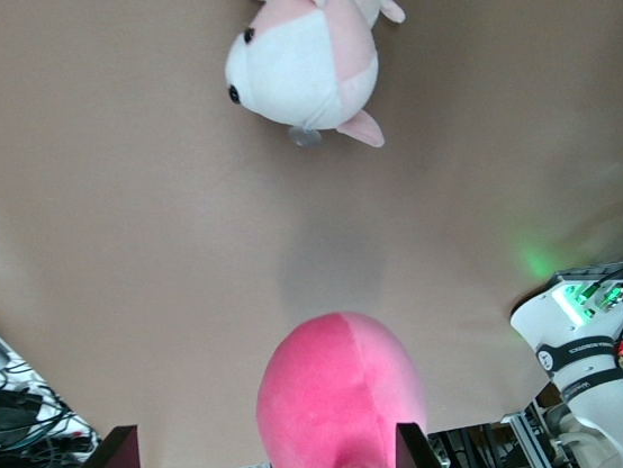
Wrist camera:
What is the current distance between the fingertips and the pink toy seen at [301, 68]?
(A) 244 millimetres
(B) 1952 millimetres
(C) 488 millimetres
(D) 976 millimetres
A
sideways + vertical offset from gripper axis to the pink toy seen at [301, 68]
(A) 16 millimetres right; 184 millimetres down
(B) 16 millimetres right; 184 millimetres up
B
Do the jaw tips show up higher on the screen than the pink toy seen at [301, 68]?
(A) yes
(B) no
B
